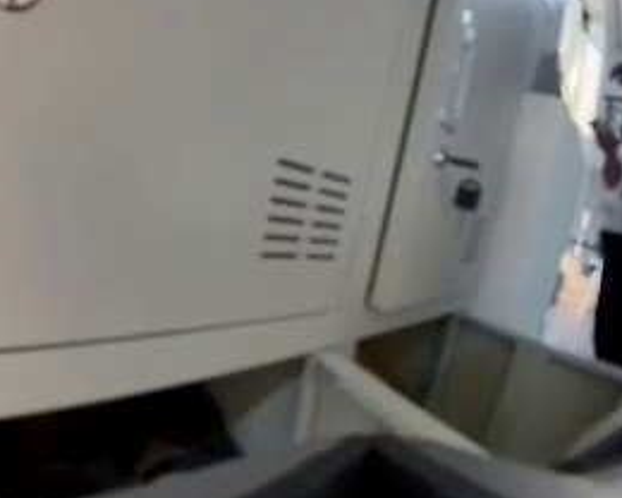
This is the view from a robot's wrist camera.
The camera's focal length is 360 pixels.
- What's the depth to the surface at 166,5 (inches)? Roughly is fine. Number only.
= 6
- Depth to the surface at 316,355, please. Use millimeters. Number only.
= 272
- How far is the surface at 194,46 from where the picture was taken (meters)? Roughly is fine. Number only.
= 0.16
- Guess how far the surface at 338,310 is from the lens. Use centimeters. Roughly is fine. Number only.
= 28
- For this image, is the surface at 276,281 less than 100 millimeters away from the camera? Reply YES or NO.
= NO
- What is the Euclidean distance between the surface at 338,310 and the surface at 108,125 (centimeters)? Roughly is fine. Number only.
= 20
